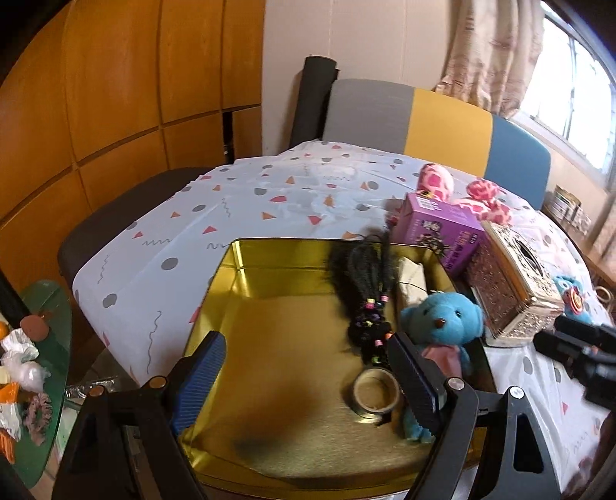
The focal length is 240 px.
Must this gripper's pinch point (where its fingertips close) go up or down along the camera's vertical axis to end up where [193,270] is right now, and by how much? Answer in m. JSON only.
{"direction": "up", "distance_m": 0.032}

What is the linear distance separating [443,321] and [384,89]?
106.4 cm

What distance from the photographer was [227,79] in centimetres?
85.9

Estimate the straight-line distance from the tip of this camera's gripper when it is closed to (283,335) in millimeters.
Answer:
132

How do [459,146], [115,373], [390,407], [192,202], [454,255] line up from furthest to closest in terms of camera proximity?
[459,146] > [192,202] > [454,255] > [115,373] > [390,407]

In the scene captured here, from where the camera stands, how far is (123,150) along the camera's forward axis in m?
0.561

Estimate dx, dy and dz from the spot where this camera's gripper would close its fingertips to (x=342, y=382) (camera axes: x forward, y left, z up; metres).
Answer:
(0.083, -0.037, -0.079)

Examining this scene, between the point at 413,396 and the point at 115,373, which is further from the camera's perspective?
the point at 115,373

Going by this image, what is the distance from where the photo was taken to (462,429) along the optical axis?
1.80 inches

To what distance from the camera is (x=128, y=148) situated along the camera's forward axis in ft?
1.895

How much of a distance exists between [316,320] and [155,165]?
0.889m

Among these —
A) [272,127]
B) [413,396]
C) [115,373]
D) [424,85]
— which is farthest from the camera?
[272,127]

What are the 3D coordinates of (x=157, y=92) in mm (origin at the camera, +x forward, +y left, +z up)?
(567, 558, 664)

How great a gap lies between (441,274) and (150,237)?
1.647ft

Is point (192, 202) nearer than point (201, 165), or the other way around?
point (192, 202)

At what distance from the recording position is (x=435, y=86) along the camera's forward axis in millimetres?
795

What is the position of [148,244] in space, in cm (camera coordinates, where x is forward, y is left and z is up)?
(37.6, 30.0, 4.6)

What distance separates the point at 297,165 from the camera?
0.628m

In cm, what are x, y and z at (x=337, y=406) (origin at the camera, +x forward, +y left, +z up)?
(19.4, -2.9, -13.1)

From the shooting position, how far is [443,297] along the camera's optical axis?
203 millimetres

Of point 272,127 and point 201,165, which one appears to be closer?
point 201,165

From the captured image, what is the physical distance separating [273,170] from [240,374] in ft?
1.822

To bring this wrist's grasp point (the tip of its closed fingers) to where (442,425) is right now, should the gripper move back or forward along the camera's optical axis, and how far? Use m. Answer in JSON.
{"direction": "back", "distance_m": 0.076}

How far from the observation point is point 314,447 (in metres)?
0.163

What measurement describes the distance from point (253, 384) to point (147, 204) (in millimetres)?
557

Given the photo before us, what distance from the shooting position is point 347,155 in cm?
73.5

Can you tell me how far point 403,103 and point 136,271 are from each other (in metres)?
1.103
